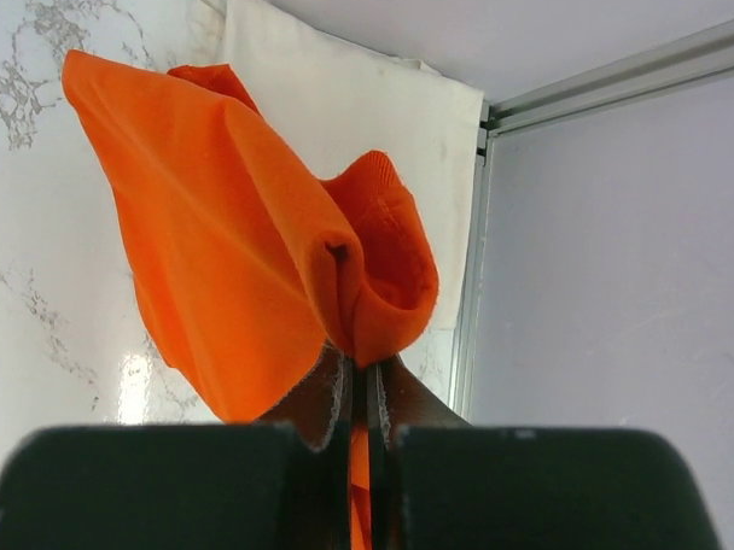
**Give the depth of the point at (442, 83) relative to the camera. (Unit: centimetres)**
44.2 cm

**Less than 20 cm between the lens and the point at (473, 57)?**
No

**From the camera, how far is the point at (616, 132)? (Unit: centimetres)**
41.9 cm

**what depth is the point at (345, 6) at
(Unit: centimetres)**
35.3 cm

